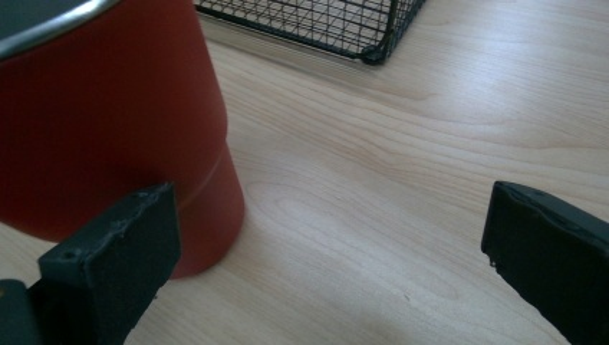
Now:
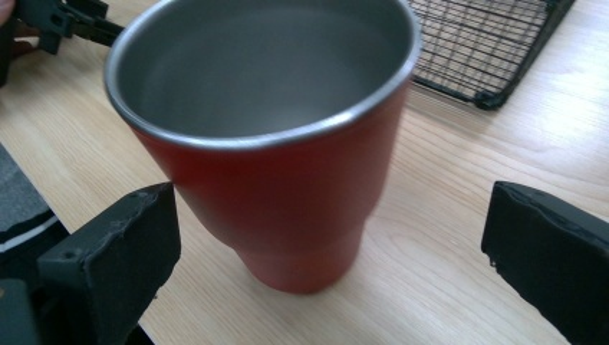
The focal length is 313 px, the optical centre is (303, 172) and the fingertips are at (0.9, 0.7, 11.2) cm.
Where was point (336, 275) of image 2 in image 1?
[221, 250]
